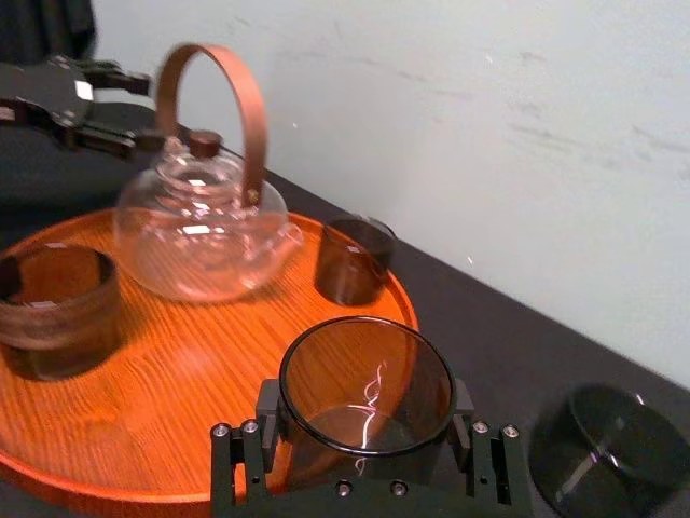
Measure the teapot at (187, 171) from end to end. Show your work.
True size ≈ 18.6 cm
Opposite edges: (159, 76), (226, 300)
Size in pixels = √((226 − 159)² + (300 − 76)²) = 234 px
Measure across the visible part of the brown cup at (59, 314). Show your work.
True size ≈ 8.8 cm
Opposite edges: (59, 243), (59, 378)
Size in pixels = 378 − 243 = 135 px
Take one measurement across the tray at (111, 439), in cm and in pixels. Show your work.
True size ≈ 24.7 cm
Opposite edges: (33, 492), (312, 280)
Size in pixels = √((312 − 33)² + (492 − 280)²) = 350 px
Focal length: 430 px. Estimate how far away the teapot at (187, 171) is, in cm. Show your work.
Distance = focal length × true size / size in pixels = 430 × 18.6 / 234 = 34.2 cm
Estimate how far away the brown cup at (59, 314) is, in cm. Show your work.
Distance = focal length × true size / size in pixels = 430 × 8.8 / 135 = 28.0 cm
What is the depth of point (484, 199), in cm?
44.6
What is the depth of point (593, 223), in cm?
38.7
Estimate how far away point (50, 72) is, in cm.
33.0
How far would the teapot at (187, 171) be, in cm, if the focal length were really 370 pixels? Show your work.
Distance = focal length × true size / size in pixels = 370 × 18.6 / 234 = 29.4 cm
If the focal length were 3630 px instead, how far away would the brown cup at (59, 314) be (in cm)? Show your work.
Distance = focal length × true size / size in pixels = 3630 × 8.8 / 135 = 236.6 cm
